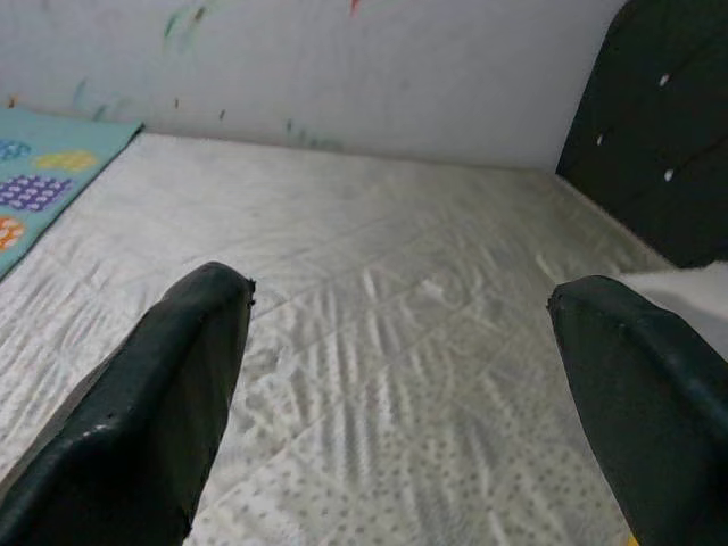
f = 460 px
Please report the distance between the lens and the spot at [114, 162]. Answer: 107.1 centimetres
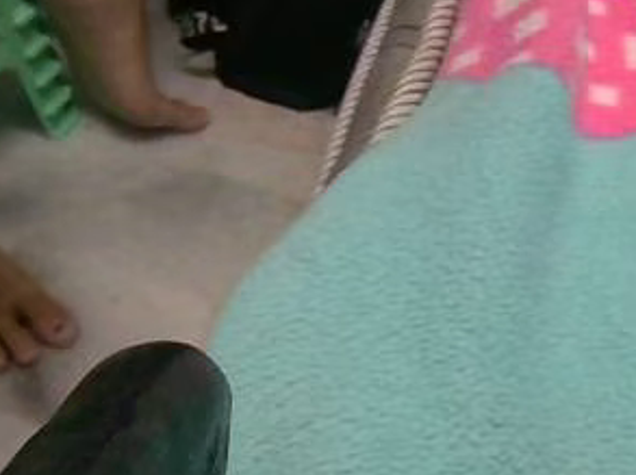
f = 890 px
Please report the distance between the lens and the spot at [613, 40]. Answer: 28.8 centimetres
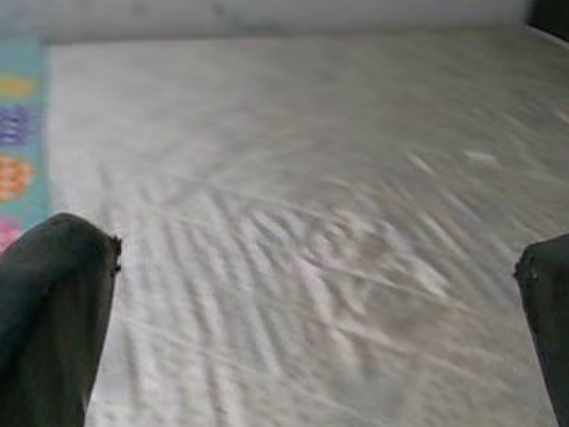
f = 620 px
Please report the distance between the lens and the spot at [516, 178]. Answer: 96.9 centimetres
